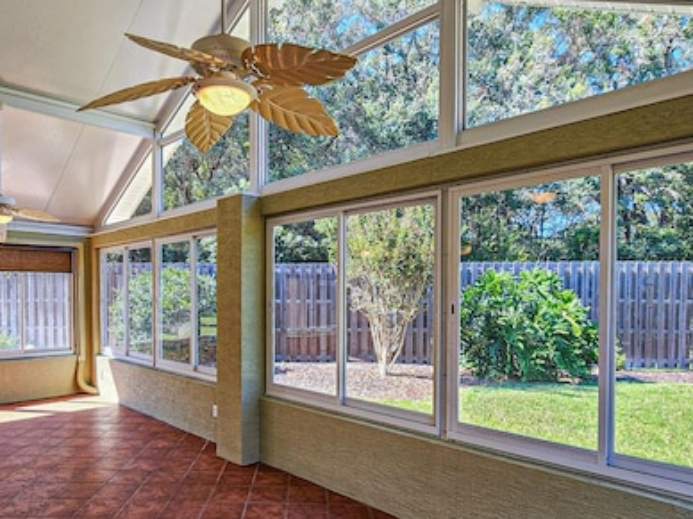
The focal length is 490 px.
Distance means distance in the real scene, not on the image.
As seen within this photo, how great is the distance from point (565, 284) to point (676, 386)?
0.67m

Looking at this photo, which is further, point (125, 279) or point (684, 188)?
point (125, 279)

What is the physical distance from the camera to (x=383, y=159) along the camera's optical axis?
3.55 meters

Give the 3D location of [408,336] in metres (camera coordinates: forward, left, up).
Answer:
(3.42, -0.39, -0.54)

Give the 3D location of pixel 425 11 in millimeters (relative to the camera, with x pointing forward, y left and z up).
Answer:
(3441, -470, 1589)

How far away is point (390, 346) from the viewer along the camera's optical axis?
3.53 meters

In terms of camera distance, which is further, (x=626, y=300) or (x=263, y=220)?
(x=263, y=220)

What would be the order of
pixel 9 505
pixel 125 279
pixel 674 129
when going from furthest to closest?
pixel 125 279, pixel 9 505, pixel 674 129

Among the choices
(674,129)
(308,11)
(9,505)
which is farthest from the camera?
(308,11)

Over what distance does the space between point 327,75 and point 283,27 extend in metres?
2.61

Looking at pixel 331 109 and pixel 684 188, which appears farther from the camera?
pixel 331 109

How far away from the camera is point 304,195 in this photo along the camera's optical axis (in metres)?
3.98

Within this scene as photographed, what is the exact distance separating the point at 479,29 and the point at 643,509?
2729mm

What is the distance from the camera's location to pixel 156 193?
557 cm

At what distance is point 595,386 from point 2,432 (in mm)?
5404

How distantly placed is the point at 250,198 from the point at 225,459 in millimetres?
2329

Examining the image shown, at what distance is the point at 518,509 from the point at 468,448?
40cm

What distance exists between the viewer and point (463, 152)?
315 centimetres

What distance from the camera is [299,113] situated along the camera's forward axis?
92.6 inches

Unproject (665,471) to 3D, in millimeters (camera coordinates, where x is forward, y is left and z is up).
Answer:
(2470, -1452, -1002)

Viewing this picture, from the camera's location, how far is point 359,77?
3799mm

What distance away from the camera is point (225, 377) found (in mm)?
4222

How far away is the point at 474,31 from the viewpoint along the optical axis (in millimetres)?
3266
